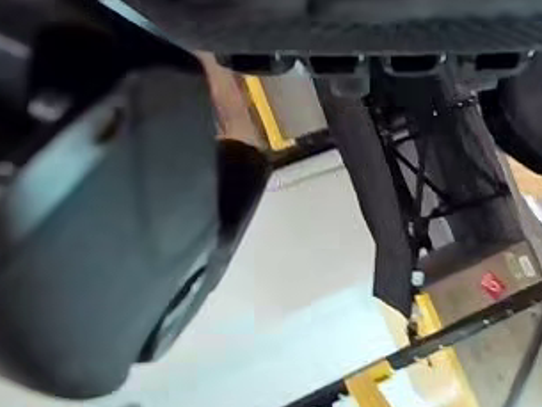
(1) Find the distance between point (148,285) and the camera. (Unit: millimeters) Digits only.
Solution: 73
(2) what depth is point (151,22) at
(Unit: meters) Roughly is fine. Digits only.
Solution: 0.06
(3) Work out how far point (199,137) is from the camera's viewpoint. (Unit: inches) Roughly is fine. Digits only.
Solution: 3
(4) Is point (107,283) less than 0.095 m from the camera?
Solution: yes
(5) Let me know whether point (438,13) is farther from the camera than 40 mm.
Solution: yes
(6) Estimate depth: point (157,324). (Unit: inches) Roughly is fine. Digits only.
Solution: 3
